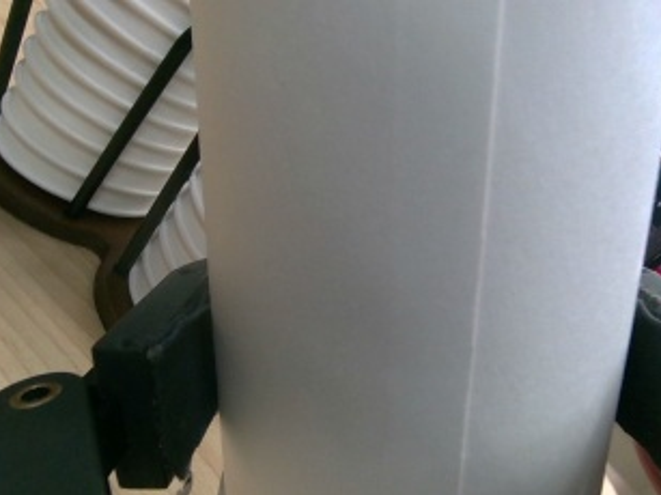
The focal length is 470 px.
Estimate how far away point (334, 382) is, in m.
0.060
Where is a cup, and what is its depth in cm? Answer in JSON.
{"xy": [440, 259], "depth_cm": 5.3}
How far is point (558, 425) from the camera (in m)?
0.063
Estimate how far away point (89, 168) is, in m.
0.214
